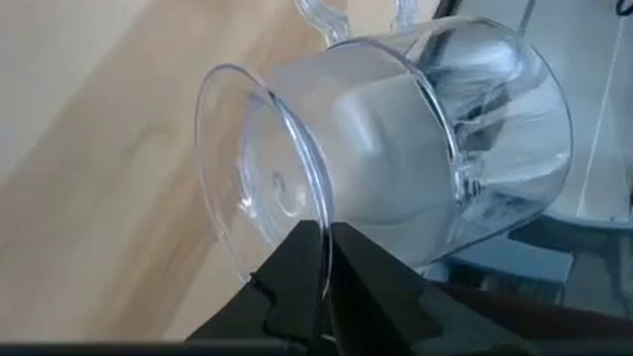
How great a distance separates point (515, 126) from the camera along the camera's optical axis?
0.439 ft

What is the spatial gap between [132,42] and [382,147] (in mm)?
97

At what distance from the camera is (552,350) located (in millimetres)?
37

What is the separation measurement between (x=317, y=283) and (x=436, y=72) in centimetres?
7.4

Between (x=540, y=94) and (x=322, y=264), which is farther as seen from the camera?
(x=540, y=94)

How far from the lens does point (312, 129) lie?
115 millimetres

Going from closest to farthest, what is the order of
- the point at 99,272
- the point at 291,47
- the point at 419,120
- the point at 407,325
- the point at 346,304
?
the point at 407,325, the point at 346,304, the point at 419,120, the point at 99,272, the point at 291,47

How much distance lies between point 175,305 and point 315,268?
11.5 centimetres

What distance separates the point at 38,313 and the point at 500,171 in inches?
5.48

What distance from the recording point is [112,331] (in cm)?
16.0

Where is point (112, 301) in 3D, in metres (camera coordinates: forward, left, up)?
(0.159, 0.069, -0.041)

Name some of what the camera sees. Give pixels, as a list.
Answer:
- clear cup (395,138)

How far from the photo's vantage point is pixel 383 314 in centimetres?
6.7

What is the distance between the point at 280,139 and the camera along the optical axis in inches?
4.95

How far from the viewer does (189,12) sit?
0.174 metres

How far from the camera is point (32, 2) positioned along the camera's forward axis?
13.3cm

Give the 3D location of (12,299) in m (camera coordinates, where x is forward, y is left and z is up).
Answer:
(0.135, 0.089, -0.036)

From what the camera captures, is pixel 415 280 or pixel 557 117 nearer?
pixel 415 280
